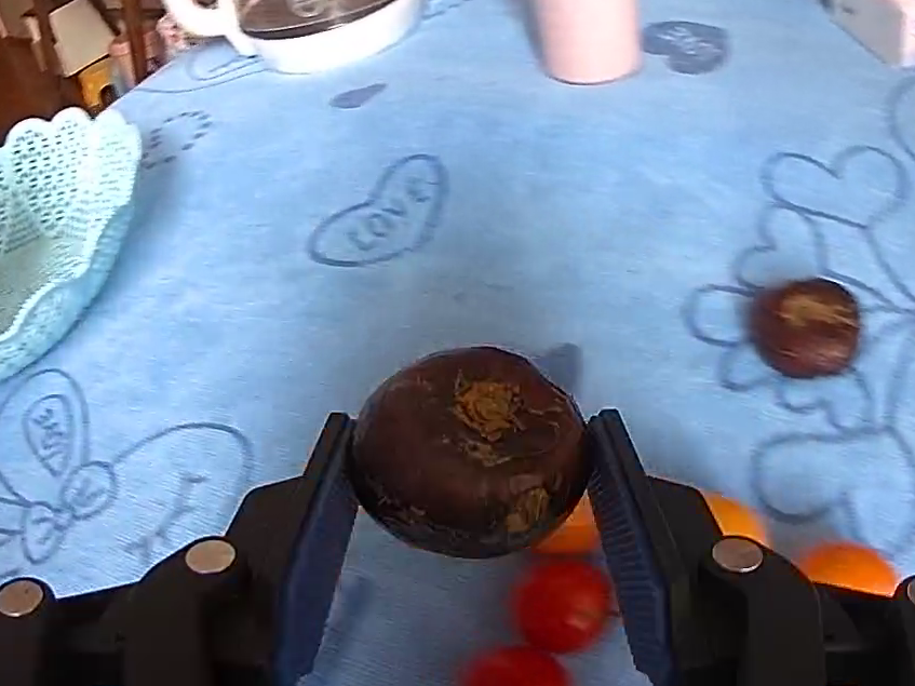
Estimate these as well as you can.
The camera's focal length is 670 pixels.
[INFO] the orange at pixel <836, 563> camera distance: 14 centimetres
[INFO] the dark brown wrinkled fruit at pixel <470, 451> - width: 4 centimetres
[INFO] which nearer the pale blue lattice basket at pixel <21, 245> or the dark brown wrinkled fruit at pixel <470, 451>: the dark brown wrinkled fruit
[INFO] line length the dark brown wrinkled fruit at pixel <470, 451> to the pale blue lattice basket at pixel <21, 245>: 37 centimetres
